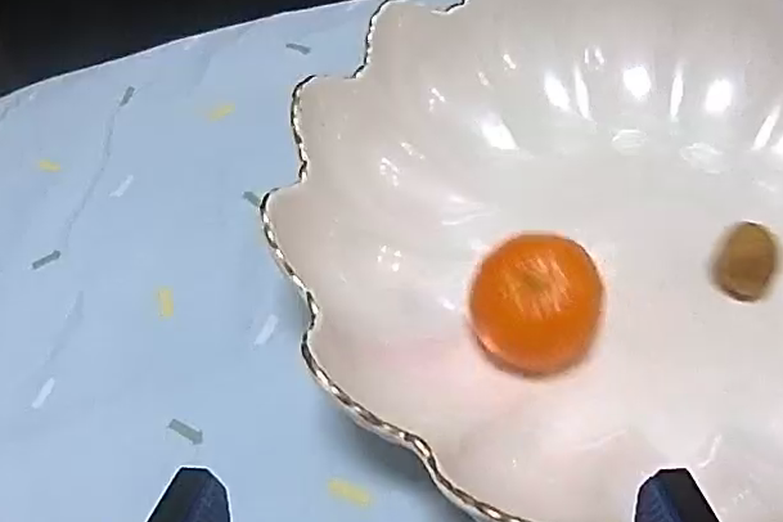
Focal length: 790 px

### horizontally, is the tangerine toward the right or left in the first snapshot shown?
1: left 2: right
2

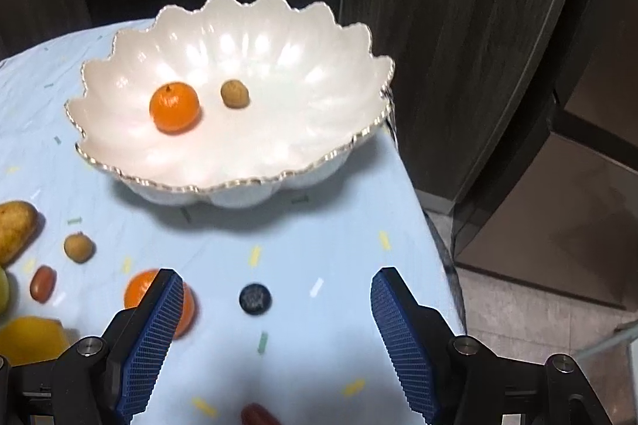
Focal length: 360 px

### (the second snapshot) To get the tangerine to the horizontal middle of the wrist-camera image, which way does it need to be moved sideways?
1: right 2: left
1

